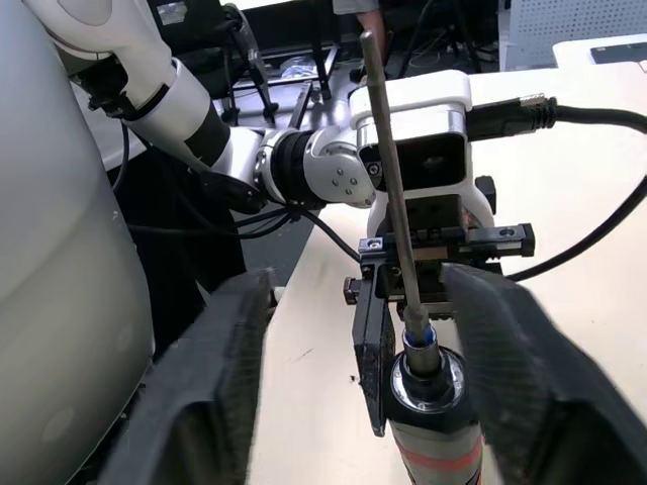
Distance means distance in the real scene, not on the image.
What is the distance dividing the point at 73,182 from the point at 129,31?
0.358 feet

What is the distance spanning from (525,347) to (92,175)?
266mm

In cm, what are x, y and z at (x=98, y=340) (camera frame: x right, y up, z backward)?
(-15.2, -6.7, -27.4)

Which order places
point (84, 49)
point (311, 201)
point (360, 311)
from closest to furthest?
point (360, 311), point (84, 49), point (311, 201)

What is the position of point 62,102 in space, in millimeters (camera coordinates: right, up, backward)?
(-149, 82, -230)

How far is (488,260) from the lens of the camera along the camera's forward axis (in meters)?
0.186

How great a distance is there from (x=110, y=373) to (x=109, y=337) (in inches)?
1.18

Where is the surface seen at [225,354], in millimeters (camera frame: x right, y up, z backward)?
(-15, -19, -66)

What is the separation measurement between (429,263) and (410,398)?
2.54 inches

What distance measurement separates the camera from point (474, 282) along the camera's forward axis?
8.6 centimetres

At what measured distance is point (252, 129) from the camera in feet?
1.220

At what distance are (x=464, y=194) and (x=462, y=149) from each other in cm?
2.9

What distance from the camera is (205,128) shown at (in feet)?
1.107

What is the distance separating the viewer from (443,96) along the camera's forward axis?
15.4cm

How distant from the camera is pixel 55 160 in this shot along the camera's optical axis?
0.226 meters

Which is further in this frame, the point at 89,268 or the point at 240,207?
the point at 240,207

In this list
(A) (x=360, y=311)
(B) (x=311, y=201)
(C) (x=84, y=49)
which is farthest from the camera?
(B) (x=311, y=201)

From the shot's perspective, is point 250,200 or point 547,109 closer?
point 547,109

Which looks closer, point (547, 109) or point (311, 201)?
point (547, 109)

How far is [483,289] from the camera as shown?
0.081m

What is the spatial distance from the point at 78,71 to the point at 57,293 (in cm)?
15.1

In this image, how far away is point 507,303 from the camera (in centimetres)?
7.4

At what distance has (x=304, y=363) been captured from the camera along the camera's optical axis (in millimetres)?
318
